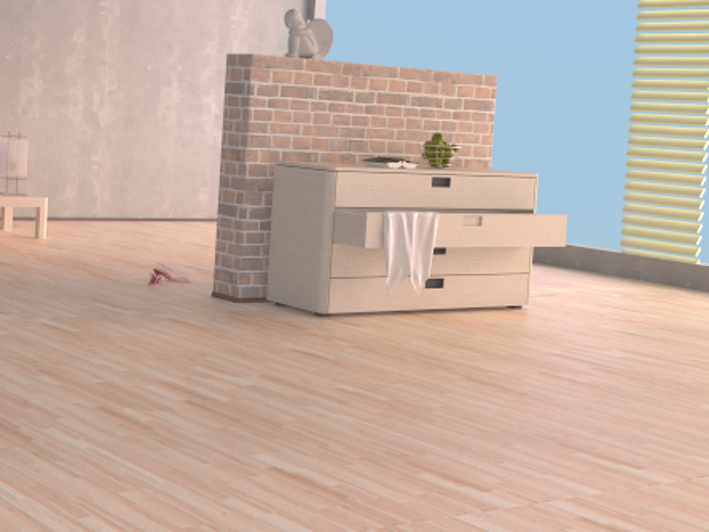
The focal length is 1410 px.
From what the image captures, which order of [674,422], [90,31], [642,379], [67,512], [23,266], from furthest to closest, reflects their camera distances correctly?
[90,31], [23,266], [642,379], [674,422], [67,512]

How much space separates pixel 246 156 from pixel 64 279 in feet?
3.62

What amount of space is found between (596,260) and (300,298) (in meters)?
2.94

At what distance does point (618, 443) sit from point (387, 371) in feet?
3.34

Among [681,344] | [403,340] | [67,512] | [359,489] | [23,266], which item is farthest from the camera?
[23,266]

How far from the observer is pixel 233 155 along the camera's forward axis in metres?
6.02

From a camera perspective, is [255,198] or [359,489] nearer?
[359,489]

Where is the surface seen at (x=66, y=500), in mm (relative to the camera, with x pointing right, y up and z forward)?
(-590, -479, 2902)

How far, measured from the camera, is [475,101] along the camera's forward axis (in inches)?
264

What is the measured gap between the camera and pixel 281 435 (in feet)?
11.9

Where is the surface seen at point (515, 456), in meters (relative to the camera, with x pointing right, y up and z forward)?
(0.40, -0.47, 3.57)

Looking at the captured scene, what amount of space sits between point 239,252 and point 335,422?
7.46 feet

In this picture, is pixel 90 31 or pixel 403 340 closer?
pixel 403 340

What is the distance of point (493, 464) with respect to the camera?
11.4 feet

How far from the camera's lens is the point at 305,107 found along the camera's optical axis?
6.09m

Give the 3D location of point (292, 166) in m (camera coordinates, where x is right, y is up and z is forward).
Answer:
(-0.26, 0.42, 5.87)

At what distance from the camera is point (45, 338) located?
4.81 m

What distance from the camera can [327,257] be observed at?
224 inches

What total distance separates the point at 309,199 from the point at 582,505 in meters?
2.81

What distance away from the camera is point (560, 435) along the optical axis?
12.6 ft

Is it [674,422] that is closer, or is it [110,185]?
[674,422]

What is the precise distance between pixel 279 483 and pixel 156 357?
1525 mm

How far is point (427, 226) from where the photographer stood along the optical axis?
5709 mm
